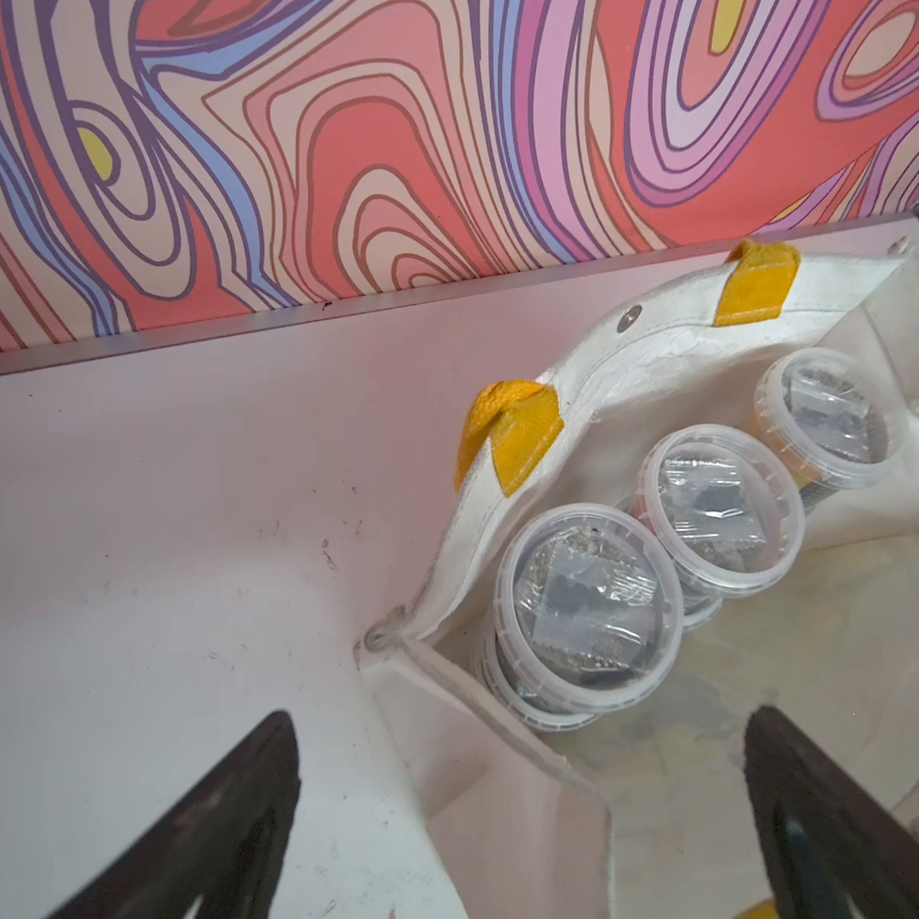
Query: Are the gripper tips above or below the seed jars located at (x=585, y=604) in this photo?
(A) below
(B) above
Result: A
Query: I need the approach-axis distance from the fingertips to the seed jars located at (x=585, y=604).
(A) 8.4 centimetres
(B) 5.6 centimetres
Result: A
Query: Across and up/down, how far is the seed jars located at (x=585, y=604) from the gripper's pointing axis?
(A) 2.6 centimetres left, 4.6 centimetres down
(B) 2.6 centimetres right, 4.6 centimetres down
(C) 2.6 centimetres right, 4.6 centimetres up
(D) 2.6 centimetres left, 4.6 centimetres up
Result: B
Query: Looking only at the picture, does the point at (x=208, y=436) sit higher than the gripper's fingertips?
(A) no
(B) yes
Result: B
